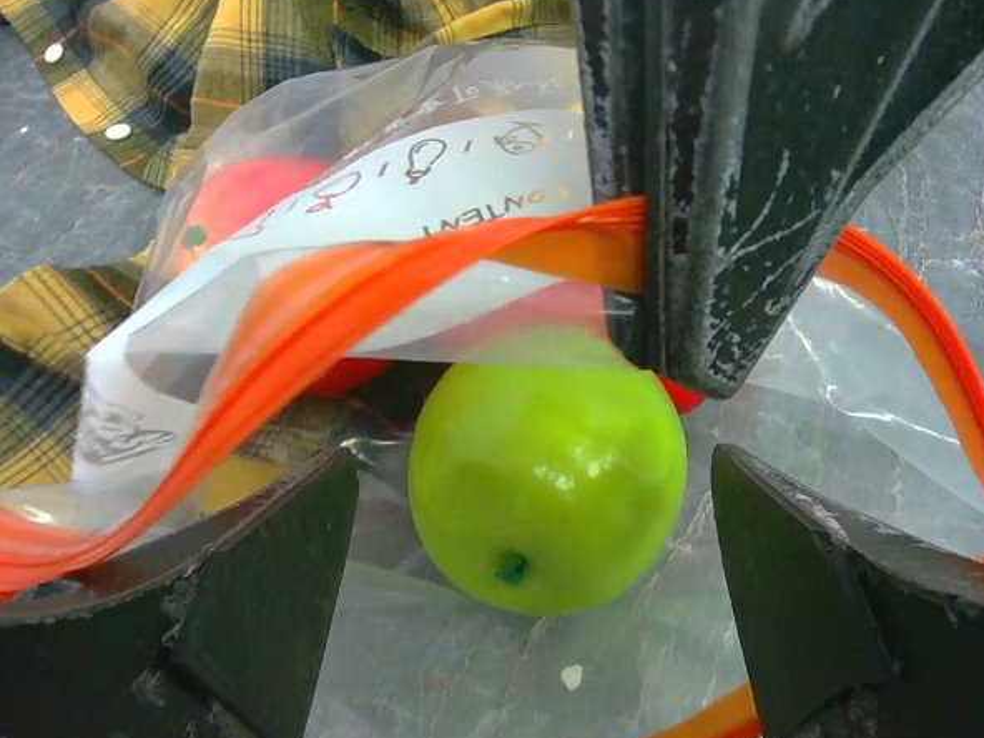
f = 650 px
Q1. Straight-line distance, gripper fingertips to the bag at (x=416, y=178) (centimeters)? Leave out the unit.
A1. 7.0

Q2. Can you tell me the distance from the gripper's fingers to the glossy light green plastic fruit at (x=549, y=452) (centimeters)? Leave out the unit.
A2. 0.6

